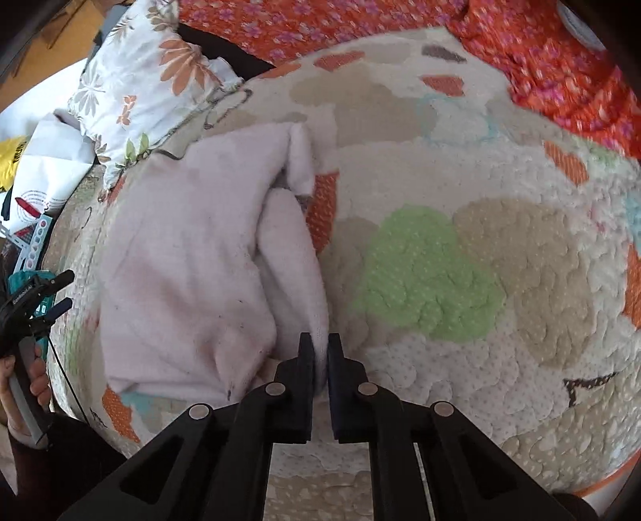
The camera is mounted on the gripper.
Of the point at 360,353 and the point at 252,195, the one with the larger depth is the point at 252,195.
The point at 307,387 lies at roughly 82 mm from the camera.
The estimated depth of the point at 166,257 from the camera is 169 mm.
